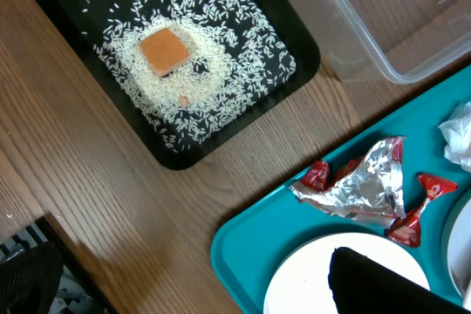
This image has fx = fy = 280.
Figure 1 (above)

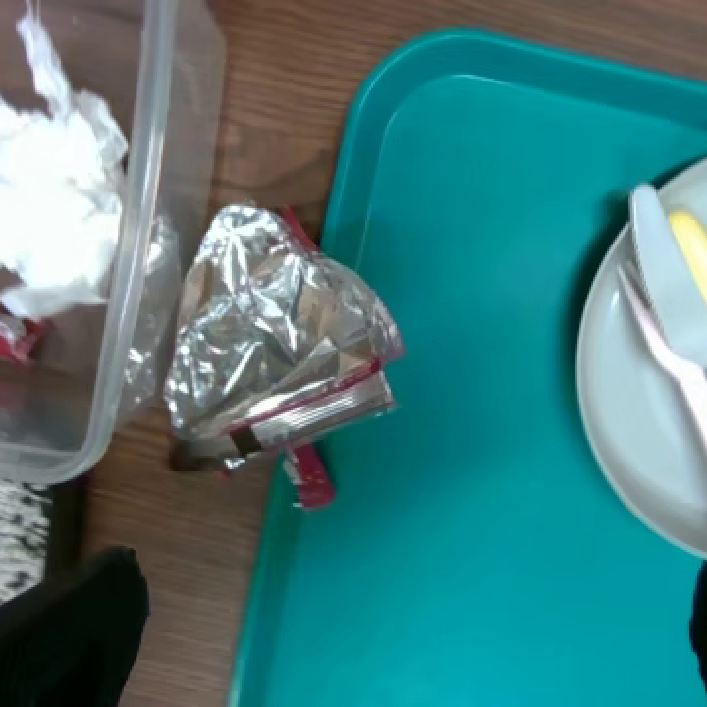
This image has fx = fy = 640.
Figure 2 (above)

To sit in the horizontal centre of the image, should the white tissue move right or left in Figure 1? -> left
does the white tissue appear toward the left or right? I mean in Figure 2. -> left
